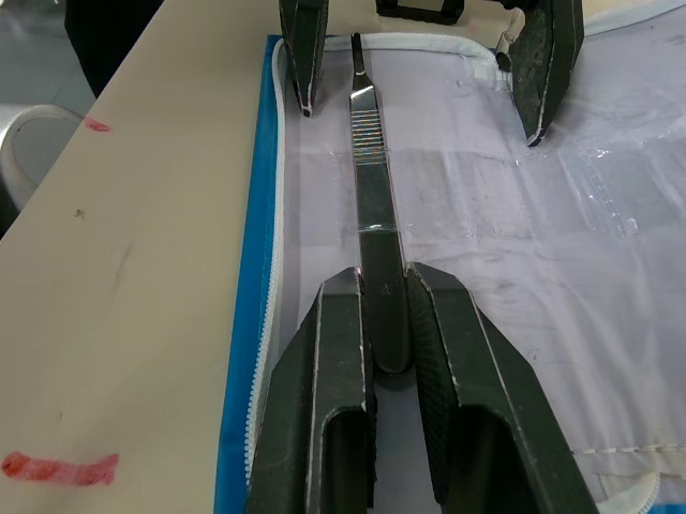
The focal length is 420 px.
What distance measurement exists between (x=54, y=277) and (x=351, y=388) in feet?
0.30

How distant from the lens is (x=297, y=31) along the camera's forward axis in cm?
13.5

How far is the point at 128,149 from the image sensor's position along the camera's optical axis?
133 mm

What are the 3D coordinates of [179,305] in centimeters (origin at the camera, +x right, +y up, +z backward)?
(-4.1, -1.3, -10.6)

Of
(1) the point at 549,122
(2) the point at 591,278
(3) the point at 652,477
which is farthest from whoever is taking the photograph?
(1) the point at 549,122

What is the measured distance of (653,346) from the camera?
103mm

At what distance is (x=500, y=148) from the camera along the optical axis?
0.14m

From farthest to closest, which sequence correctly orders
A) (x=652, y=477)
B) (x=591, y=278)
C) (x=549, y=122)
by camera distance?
(x=549, y=122)
(x=591, y=278)
(x=652, y=477)

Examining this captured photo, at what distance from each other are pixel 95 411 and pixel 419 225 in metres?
0.09

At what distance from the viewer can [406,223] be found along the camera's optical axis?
0.12m

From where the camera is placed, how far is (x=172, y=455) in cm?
8.8

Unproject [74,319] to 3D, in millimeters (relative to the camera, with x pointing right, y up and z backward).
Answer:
(-66, -16, -103)

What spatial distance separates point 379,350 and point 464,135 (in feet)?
0.27

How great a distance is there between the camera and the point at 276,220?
0.374ft

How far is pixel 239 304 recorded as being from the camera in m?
0.10

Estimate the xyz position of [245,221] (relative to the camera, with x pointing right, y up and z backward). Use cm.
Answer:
(-2.7, 0.9, -11.7)

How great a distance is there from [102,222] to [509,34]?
0.546 feet

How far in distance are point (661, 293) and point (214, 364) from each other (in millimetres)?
117

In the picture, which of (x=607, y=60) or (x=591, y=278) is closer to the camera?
(x=591, y=278)

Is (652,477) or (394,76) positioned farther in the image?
(394,76)

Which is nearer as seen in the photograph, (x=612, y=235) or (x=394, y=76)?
(x=612, y=235)

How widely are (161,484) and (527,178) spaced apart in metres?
0.13

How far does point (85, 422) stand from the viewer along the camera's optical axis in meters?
0.09
